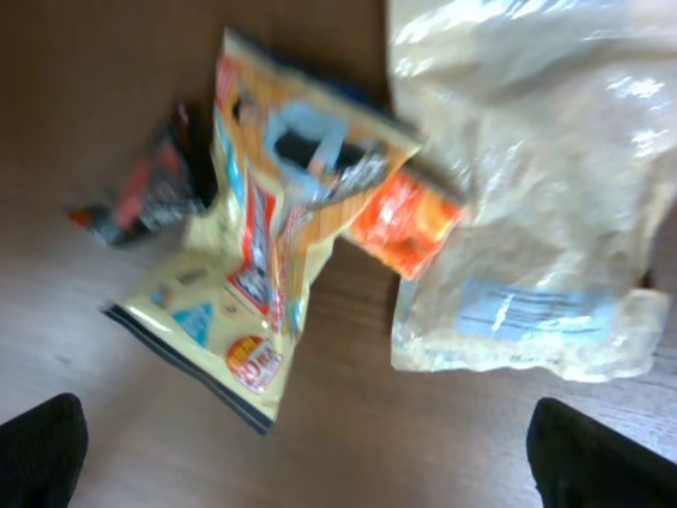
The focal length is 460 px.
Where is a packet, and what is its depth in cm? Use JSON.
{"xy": [306, 148], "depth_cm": 24.7}
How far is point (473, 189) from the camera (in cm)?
25.7
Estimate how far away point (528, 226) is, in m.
0.244
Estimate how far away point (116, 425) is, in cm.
42.0
